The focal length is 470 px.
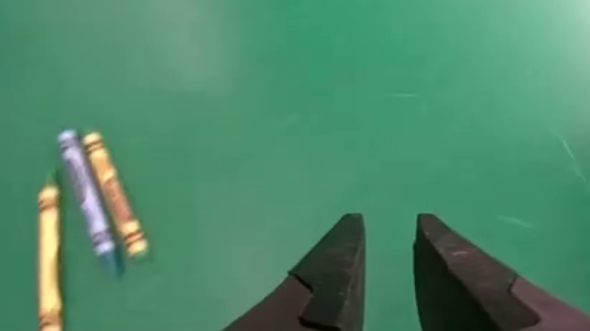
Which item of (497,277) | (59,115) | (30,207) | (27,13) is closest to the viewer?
(497,277)

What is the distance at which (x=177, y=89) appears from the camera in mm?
292

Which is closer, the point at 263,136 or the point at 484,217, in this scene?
the point at 484,217

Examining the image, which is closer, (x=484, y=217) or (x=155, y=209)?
(x=484, y=217)

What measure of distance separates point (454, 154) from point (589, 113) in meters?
0.087

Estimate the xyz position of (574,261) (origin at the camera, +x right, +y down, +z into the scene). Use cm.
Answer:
(14.6, 5.0, 22.7)

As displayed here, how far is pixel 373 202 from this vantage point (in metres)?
0.252

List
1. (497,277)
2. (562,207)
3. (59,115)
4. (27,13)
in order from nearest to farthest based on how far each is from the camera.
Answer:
(497,277)
(562,207)
(59,115)
(27,13)

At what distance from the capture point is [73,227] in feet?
0.871

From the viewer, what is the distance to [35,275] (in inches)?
10.12

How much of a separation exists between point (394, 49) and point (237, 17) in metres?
0.103

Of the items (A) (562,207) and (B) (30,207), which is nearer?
(A) (562,207)

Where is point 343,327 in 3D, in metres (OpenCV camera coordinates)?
(0.007, 0.021, 0.061)

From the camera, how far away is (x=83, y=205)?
265mm

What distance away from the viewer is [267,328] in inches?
2.35

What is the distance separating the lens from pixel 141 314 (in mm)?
244

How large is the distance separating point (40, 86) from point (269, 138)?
0.145 meters

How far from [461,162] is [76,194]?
0.214 m

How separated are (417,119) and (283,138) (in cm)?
7.9

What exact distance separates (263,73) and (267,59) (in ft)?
0.035

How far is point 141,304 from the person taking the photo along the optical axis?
9.67 inches

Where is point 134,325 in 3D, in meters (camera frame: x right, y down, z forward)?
(-0.078, 0.079, 0.242)

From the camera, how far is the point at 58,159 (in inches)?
11.10
